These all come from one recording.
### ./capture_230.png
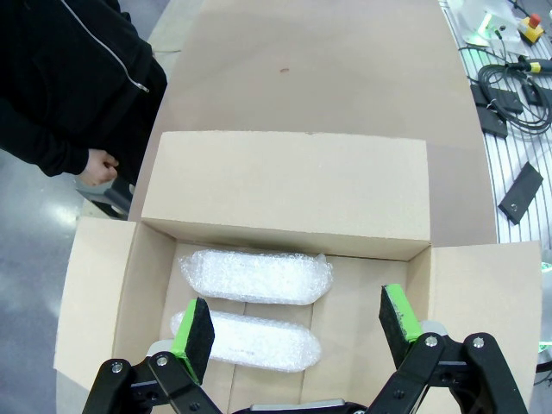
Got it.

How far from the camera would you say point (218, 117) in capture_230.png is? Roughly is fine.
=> Point (218, 117) in capture_230.png sits about 53 cm away.
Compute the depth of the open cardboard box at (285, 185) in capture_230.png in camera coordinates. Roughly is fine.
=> It's 35 cm away.
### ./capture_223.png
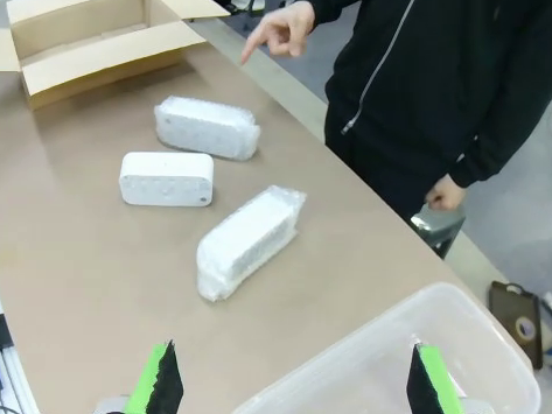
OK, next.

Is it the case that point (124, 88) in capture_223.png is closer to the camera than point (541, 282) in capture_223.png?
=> Yes
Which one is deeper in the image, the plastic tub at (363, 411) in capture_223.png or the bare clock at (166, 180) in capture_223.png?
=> The bare clock is the farther one.
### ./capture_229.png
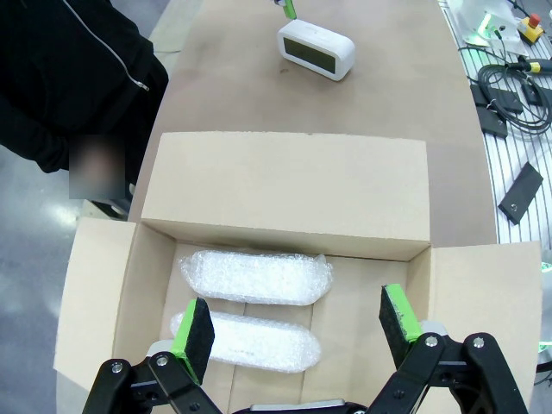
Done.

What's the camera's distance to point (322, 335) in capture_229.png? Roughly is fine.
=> Somewhere near 39 cm.
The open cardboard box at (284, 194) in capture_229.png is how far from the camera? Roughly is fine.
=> 35 cm from the camera.
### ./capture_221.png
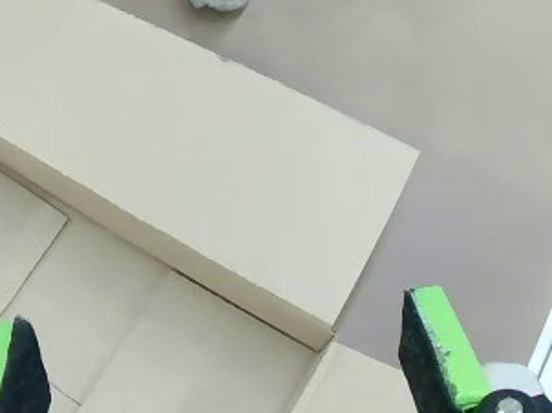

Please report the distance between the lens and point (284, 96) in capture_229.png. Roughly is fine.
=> The depth is 52 cm.
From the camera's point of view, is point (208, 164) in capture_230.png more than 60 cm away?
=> No
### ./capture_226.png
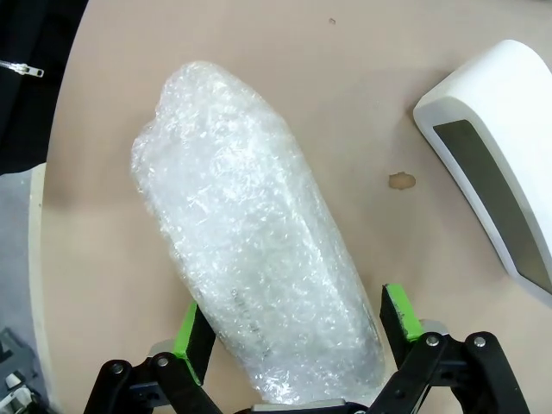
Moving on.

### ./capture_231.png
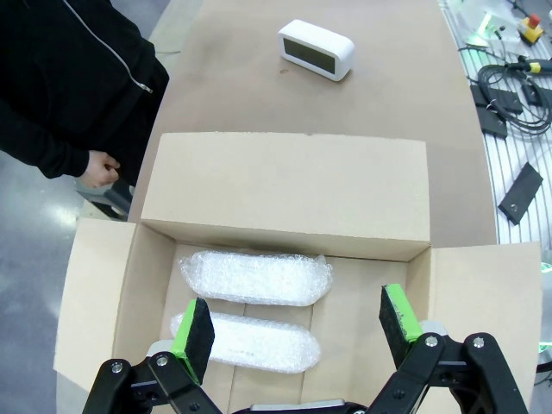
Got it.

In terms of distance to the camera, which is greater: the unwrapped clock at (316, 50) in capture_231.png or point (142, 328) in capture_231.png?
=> That's the unwrapped clock at (316, 50) in capture_231.png.
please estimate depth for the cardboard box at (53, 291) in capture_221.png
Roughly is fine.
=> 48 cm, roughly.
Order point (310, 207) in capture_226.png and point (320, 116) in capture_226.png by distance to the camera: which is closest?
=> It looks like point (310, 207) in capture_226.png is nearer.
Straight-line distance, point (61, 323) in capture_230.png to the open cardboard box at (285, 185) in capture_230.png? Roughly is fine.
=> Estimated: 37 cm.
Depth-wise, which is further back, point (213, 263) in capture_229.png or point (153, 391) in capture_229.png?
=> Point (213, 263) in capture_229.png is farther.
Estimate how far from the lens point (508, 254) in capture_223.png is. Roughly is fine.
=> It's roughly 191 cm from the lens.
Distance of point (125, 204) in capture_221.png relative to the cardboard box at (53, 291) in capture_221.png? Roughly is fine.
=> Around 13 cm.
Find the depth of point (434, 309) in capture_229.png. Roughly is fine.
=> Estimated at 28 cm.
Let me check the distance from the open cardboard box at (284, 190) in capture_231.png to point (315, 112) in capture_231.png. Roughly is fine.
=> Around 22 cm, point to point.
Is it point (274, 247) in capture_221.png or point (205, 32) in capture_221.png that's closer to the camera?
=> The nearer one is point (274, 247) in capture_221.png.
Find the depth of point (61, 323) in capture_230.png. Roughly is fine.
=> Estimated at 35 cm.
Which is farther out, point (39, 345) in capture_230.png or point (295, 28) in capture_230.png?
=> The more distant is point (39, 345) in capture_230.png.
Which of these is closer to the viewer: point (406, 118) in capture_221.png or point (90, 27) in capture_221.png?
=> It looks like point (90, 27) in capture_221.png is nearer.
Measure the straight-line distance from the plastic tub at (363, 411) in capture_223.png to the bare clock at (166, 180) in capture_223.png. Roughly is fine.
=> 40 cm
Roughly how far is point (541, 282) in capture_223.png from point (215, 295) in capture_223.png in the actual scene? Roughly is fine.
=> Roughly 195 cm in a straight line.
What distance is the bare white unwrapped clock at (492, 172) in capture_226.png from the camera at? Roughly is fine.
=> 11 cm, roughly.
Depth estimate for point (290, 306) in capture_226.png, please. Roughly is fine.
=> Close to 10 cm.
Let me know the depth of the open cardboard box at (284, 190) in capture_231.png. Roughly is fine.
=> I'd say 35 cm.
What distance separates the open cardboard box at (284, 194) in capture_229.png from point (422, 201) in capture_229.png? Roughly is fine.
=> About 15 cm, straight-line.
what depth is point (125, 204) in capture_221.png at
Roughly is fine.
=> Maybe 40 cm.
